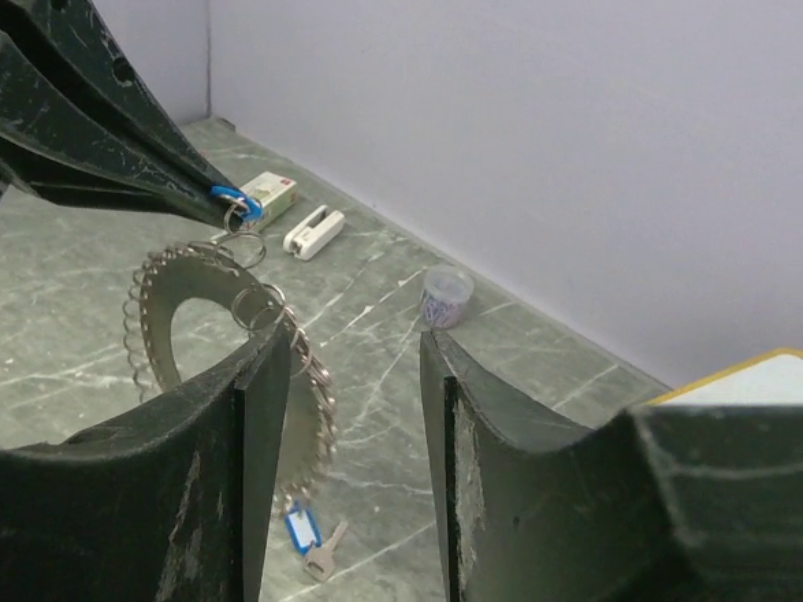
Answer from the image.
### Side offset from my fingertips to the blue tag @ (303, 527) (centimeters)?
Left: 5.7 cm

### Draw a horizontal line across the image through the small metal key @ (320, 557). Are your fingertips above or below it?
Above

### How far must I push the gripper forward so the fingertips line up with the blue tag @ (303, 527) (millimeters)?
35 mm

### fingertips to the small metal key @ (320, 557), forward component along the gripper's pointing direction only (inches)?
0.5 in

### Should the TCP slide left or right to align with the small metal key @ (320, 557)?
Left

